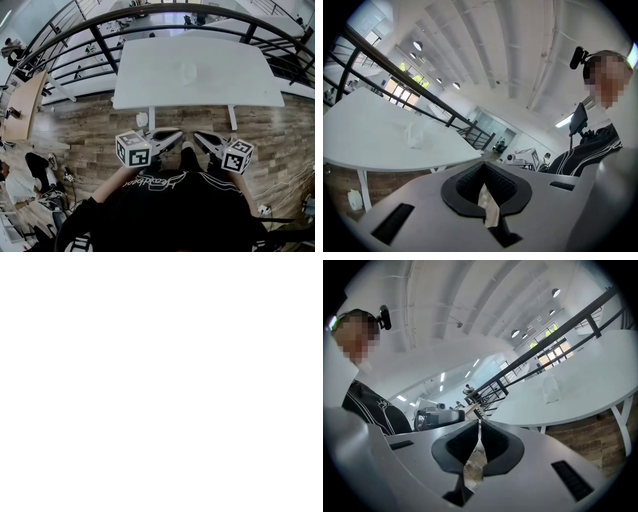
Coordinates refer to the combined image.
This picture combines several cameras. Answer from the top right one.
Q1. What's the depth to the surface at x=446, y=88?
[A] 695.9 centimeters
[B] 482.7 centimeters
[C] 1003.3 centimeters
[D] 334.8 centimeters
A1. A

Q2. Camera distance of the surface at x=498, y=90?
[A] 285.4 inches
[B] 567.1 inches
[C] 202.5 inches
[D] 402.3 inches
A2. C

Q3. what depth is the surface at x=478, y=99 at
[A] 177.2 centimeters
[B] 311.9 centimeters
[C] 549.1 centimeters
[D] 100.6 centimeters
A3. C

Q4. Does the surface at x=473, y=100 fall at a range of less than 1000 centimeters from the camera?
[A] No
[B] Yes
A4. B

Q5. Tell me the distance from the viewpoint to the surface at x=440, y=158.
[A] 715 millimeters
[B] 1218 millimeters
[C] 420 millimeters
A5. C

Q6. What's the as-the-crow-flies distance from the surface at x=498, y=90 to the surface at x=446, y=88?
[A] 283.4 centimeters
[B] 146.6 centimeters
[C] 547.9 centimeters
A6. C

